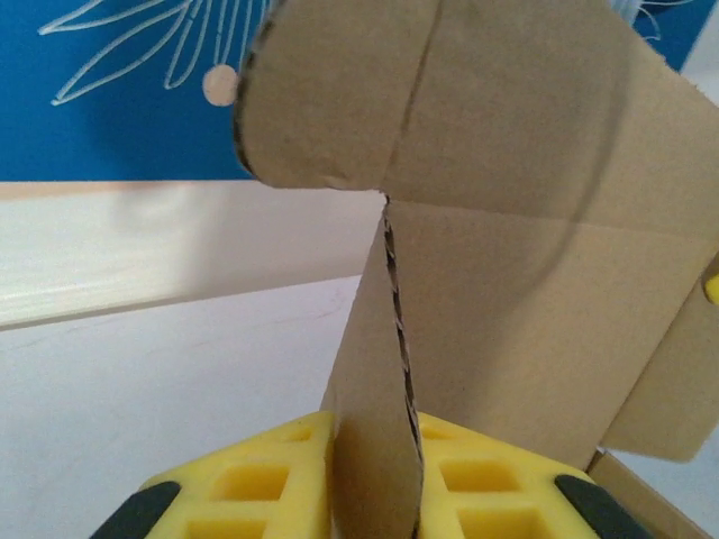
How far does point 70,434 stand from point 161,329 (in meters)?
0.127

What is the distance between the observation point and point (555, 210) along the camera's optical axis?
0.454ft

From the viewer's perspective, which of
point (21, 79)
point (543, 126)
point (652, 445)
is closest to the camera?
point (543, 126)

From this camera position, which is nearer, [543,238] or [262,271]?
[543,238]

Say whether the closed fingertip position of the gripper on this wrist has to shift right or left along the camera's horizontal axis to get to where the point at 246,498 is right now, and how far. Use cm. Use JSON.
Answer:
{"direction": "left", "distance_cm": 2.0}

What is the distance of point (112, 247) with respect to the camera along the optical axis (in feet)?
1.306

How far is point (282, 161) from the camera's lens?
0.087 metres

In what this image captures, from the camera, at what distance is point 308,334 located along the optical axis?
0.461 m

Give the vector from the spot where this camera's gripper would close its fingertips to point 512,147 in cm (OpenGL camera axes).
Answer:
(3.8, 6.6, -2.0)

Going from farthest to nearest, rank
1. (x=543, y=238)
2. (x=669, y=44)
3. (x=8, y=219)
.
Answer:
(x=669, y=44) > (x=8, y=219) > (x=543, y=238)

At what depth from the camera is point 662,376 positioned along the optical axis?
0.844ft

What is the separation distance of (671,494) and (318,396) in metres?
0.318

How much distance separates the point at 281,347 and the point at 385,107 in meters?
0.369

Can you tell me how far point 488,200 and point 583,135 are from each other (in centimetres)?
3.6

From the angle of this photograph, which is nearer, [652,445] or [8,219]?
[652,445]

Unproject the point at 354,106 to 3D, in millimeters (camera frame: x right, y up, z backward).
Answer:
(-1, 32, -87)

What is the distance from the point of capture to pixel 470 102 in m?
0.100

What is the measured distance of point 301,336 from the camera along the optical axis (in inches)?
17.98

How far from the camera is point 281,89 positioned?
0.079 m

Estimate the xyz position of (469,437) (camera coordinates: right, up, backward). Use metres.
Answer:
(0.019, -0.030, -0.077)

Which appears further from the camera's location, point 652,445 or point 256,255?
point 256,255

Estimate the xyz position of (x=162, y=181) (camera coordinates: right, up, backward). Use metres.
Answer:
(-0.179, 0.079, -0.397)

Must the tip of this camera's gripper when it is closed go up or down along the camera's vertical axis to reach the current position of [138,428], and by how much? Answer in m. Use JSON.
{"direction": "down", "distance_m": 0.080}

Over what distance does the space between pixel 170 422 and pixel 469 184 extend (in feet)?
0.995

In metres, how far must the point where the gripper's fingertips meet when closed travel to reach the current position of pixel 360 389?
0.018

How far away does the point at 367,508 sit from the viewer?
7.1 centimetres

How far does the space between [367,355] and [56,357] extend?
37.0 centimetres
